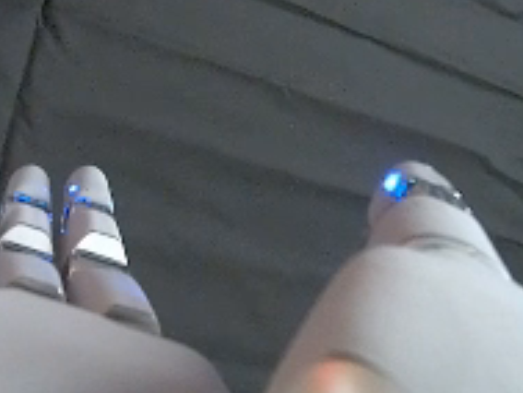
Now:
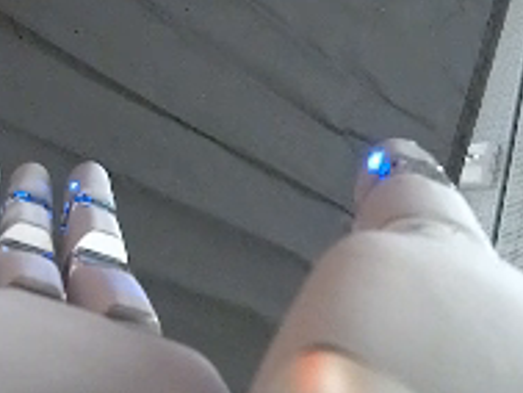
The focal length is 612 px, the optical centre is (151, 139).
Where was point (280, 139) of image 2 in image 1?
[448, 32]
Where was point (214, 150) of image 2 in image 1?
[376, 52]
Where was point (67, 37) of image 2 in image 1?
out of view
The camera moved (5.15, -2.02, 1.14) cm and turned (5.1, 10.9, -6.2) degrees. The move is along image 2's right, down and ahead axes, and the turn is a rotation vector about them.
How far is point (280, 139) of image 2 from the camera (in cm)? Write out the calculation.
In image 1: (448, 32)
Lens distortion: small, but non-square pixels can throw off triangulation
Depth: about 79.2 cm
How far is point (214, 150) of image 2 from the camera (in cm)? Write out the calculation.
In image 1: (376, 52)
Lens distortion: small, but non-square pixels can throw off triangulation
Depth: about 74.9 cm
